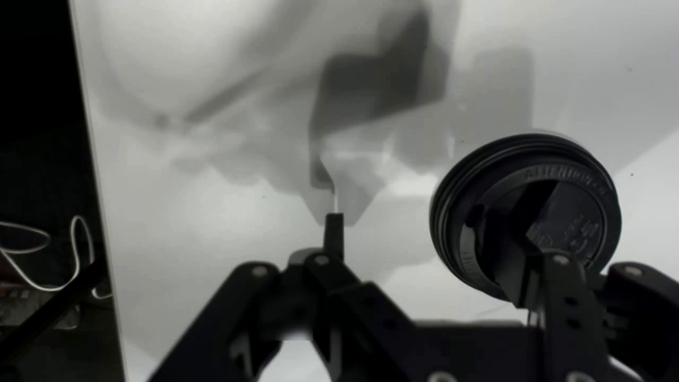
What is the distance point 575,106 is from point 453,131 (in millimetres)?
49

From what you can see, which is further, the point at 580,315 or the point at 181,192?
the point at 181,192

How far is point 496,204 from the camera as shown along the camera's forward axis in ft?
0.495

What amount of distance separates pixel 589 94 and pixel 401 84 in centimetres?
7.5

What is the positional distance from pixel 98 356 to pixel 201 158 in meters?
1.281

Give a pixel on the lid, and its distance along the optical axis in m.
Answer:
[567, 214], 0.149 m

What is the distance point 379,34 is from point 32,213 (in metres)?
1.148

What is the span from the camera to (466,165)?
0.522 ft

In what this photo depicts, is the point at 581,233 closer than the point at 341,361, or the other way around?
the point at 341,361

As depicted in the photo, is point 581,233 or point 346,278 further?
point 581,233

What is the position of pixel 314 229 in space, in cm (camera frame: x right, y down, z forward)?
(-1.3, 1.7, 17.9)

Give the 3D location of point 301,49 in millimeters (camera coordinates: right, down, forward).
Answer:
(-16, -55, 149)

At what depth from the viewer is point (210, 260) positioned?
0.605 feet

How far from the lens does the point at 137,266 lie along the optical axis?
186mm

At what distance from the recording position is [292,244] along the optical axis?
18.2cm

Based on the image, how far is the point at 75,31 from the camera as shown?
146mm

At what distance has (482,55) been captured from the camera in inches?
5.91

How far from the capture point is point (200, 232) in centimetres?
17.9
